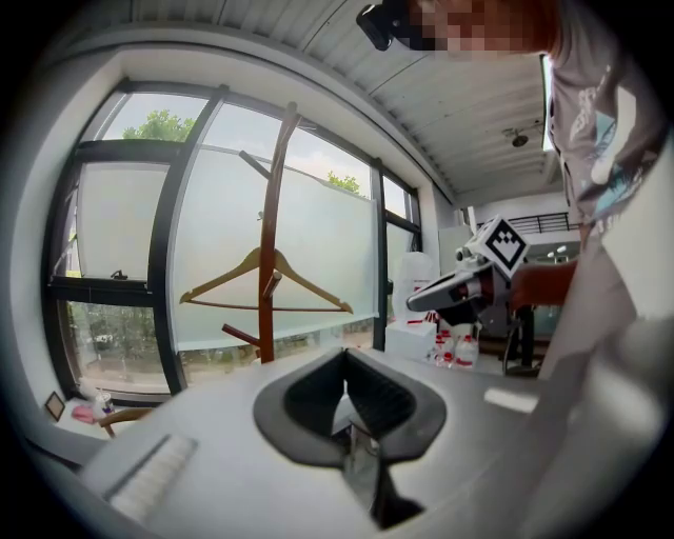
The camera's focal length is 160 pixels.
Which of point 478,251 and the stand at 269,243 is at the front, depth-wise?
point 478,251
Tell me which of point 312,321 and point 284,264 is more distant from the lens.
point 312,321
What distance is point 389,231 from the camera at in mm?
1750 mm
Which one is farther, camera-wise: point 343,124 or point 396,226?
point 396,226
